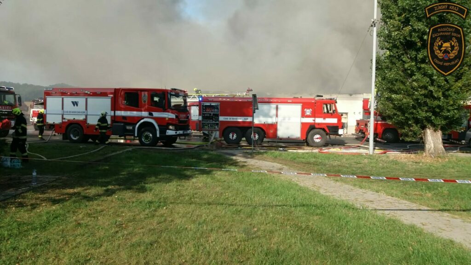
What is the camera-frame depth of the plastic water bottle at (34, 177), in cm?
685.2
